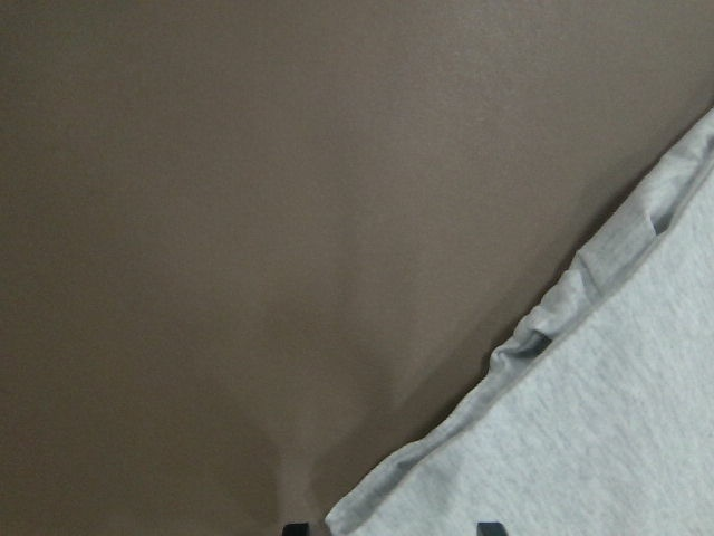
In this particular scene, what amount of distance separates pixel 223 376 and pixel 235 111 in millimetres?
84

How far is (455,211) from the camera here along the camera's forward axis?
0.186 metres

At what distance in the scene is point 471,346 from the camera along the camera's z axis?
0.186m

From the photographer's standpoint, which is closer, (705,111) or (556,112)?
(556,112)

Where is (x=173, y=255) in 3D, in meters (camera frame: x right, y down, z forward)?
(-0.056, -0.005, 0.158)

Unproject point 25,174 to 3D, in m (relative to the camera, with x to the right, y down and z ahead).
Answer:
(-0.095, -0.027, 0.148)

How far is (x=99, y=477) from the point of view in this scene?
0.150 metres

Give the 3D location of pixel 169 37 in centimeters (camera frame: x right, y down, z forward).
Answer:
(-5.8, -7.2, 16.1)

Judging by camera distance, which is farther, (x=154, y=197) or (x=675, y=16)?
(x=675, y=16)

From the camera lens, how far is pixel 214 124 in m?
0.164

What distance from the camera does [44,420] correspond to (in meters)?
0.146

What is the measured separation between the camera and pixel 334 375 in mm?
171

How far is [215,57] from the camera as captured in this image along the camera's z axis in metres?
0.165

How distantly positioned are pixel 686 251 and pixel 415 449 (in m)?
0.123

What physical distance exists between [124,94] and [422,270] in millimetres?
110

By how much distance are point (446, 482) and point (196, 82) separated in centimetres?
15.2

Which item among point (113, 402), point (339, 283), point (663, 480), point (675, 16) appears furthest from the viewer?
point (675, 16)

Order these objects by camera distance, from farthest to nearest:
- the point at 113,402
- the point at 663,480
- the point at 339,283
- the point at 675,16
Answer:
the point at 675,16 > the point at 663,480 > the point at 339,283 > the point at 113,402

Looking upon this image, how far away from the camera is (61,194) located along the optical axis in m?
0.150

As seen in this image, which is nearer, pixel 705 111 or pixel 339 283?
pixel 339 283

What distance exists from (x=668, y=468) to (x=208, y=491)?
16.6 cm

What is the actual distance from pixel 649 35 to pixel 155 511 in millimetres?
258

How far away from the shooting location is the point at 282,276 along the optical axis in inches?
6.60
